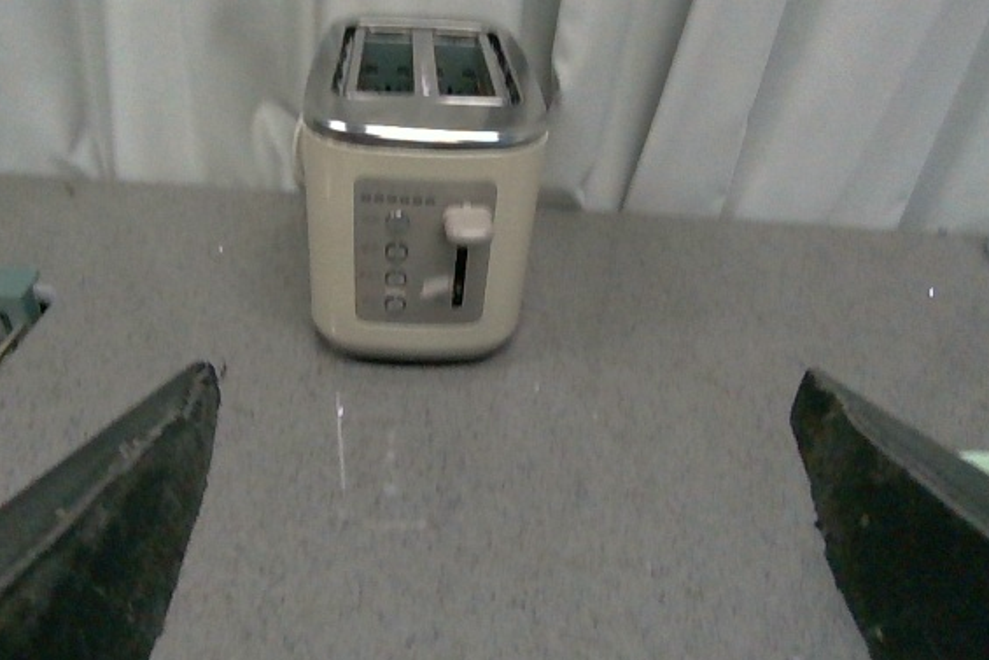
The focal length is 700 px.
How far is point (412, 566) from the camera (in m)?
0.372
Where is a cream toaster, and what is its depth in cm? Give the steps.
Position in the image: (420, 144)
Endpoints: (305, 185), (536, 192)
Apparent size = sqrt((536 - 305)^2 + (192 - 185)^2) = 231 px
Real size: about 14.2 cm
Distance = focal length * real size / apparent size = 700 * 14.2 / 231 = 43.0 cm
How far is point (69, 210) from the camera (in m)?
0.660
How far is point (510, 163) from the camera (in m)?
0.408
